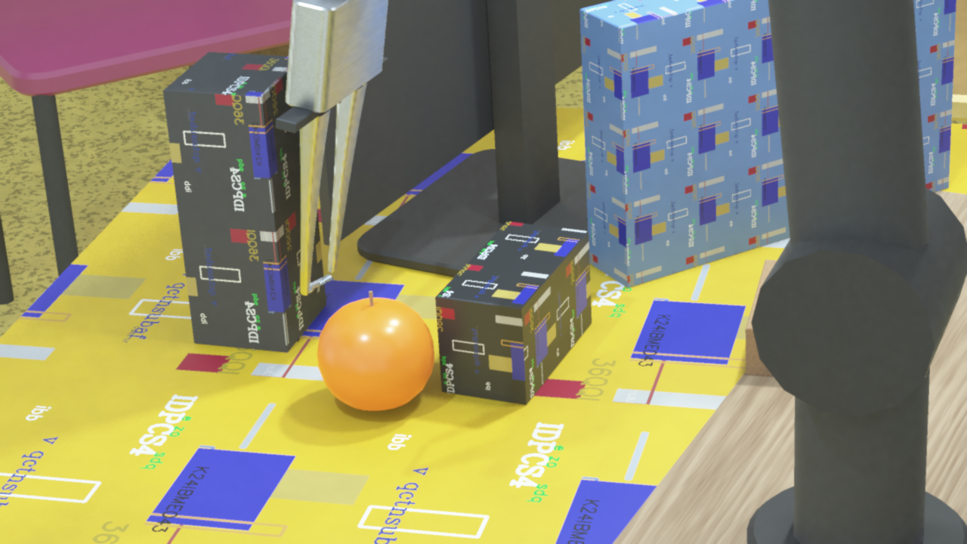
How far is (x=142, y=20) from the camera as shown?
9.034 ft

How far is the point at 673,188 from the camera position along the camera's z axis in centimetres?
160.7

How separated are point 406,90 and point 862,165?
1.682ft

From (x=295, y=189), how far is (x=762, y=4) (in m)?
0.361

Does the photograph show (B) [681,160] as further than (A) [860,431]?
Yes

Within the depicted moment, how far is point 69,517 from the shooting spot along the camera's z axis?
1369 mm

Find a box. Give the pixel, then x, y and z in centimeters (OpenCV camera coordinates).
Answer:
(707, 129), at (16.3, -10.3, 160.4)

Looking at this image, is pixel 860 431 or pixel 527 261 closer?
pixel 860 431

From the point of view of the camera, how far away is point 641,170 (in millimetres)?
1586

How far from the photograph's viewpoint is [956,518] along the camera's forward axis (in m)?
1.248

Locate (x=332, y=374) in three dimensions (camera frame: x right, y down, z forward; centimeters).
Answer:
(-9.8, 6.7, 144.3)

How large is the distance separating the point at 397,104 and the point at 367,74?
11.39 inches

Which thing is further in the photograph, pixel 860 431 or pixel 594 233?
pixel 594 233

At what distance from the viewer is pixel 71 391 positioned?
59.82 inches

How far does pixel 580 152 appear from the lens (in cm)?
186.0

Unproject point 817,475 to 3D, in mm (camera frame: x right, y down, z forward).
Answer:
(181, 111, 1200)

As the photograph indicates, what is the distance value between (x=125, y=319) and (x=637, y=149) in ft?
1.294

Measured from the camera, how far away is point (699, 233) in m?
1.635
